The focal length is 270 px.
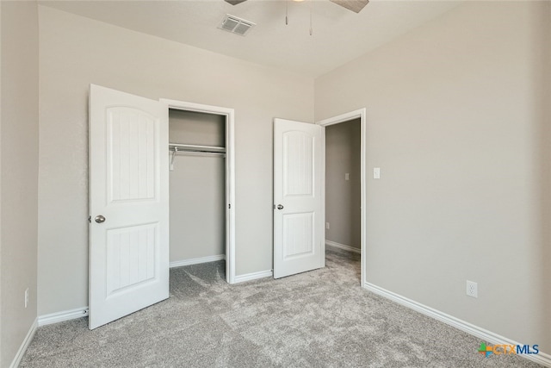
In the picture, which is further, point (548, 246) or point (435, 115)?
point (435, 115)

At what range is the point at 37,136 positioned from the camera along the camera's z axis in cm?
222

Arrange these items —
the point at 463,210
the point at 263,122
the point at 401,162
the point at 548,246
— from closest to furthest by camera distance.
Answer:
the point at 548,246
the point at 463,210
the point at 401,162
the point at 263,122

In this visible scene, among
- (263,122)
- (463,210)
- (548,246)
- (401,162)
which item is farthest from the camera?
(263,122)

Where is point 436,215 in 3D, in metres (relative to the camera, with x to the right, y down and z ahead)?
(1.44, 0.29, 2.44)

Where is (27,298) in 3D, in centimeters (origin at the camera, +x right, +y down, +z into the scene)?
(-185, 86, 202)

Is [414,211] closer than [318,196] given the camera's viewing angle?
Yes

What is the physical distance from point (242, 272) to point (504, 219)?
2605 mm

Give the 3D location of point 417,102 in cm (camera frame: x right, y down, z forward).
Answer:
(135, -78, 259)

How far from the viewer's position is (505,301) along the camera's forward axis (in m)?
2.00

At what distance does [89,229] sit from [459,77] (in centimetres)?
332

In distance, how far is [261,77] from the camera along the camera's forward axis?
11.3 feet

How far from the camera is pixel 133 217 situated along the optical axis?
2488mm

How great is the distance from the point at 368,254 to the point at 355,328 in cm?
102

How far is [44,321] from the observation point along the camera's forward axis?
2281 millimetres

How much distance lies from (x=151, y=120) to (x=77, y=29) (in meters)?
0.97

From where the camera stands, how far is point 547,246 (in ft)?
5.92

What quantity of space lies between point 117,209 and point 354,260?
327 cm

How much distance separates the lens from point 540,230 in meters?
1.84

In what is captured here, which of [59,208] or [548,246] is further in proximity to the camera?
[59,208]

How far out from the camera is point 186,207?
397 cm

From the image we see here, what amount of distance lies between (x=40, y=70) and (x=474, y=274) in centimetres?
395

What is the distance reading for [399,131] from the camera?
2.73 metres
